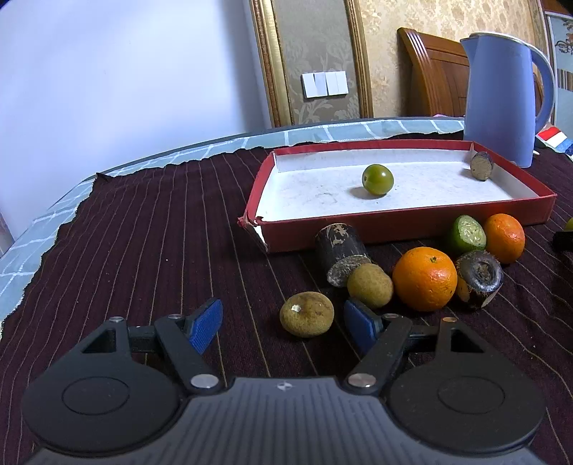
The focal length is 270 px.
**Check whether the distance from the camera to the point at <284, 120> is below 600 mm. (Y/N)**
N.

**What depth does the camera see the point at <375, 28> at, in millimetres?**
798

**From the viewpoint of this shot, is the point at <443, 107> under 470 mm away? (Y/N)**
N.

